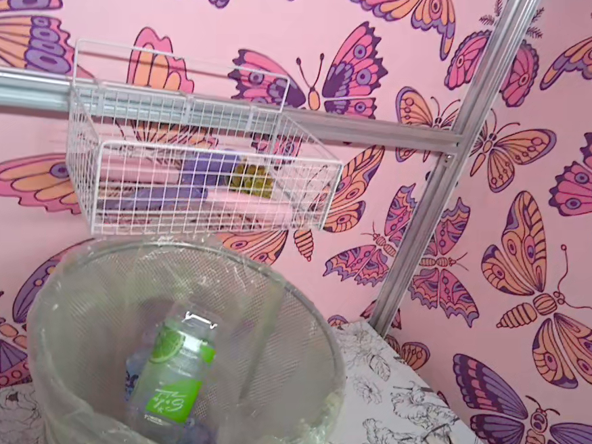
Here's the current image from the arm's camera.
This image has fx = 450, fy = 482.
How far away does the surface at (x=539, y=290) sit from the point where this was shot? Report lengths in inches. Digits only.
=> 30.8
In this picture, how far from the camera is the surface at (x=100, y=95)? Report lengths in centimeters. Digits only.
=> 46.8
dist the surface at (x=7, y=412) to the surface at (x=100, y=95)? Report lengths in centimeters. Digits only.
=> 40.7
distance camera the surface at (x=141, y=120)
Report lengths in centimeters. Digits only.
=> 54.2
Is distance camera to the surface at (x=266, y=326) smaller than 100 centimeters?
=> yes
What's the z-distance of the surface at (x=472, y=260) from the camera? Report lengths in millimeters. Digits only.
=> 880
